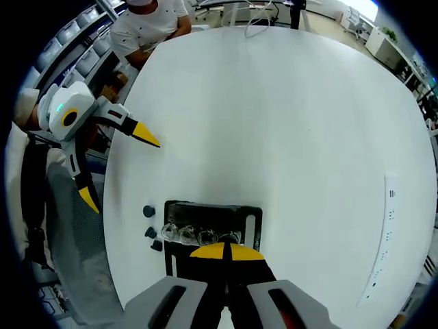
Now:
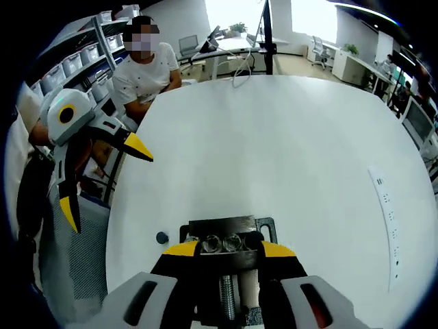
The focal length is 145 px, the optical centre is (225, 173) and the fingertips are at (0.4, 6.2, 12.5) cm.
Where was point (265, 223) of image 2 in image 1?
[253, 212]
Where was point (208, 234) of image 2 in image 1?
[186, 225]
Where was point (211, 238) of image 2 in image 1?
[187, 231]
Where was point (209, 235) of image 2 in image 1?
[186, 227]
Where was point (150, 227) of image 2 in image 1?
[139, 199]
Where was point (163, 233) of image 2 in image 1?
[150, 207]
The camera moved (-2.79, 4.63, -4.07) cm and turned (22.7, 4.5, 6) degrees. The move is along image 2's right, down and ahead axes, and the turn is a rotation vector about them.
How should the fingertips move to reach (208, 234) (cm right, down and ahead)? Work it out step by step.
Same point in image 1: (186, 225)
Lens distortion: small
Corrected for the turn = (186, 225) rotated by (-22.7, -4.5, -6) degrees = (171, 315)
Shift in y = 315 - 234 = 81 px
Pixels from centre = 315 - 173 = 142 px
Depth = (focal length * move down - pixels from centre * move ahead) / shift = (145 * 4.63 - 142 * (-4.07)) / 81 = (671.35 - (-577.94)) / 81 = 1249.29 / 81 = 15.4 cm
Right of the camera ≈ -1.9 cm
Down from the camera ≈ 6.9 cm
Offset = (right, down, depth) - fingertips = (-1.9, 6.9, 15.4) - (0.4, 6.2, 12.5) = (-2.3, 0.7, 2.9) cm
Would closing now pinch that exact spot? no
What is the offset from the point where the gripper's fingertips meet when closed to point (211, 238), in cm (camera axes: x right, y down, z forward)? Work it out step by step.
Same point in image 1: (187, 231)
Lens distortion: small
Corrected for the turn = (187, 231) rotated by (-22.7, -4.5, -6) degrees = (172, 325)
Shift in y = 325 - 238 = 87 px
Pixels from centre = 325 - 173 = 152 px
Depth = (focal length * move down - pixels from centre * move ahead) / shift = (145 * 4.63 - 152 * (-4.07)) / 87 = (671.35 - (-618.64)) / 87 = 1289.99 / 87 = 14.8 cm
Right of the camera ≈ -1.6 cm
Down from the camera ≈ 7.3 cm
Offset = (right, down, depth) - fingertips = (-1.6, 7.3, 14.8) - (0.4, 6.2, 12.5) = (-2.0, 1.1, 2.3) cm
Would closing now pinch that exact spot? no
